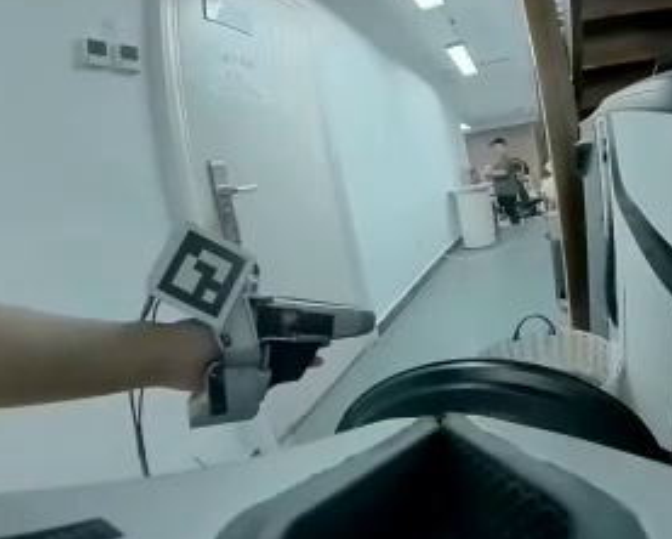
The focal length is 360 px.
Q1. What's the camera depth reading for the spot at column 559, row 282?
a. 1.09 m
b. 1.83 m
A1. b. 1.83 m

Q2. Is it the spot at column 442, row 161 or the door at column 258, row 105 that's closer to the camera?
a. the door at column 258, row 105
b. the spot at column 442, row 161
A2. a. the door at column 258, row 105

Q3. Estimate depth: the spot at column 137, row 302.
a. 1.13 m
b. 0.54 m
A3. a. 1.13 m

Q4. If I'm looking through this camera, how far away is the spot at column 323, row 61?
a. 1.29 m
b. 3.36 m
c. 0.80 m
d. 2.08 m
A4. d. 2.08 m

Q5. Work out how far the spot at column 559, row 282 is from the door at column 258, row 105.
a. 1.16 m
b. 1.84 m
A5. b. 1.84 m

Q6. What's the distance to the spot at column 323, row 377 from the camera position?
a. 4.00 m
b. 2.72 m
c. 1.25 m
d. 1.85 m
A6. d. 1.85 m

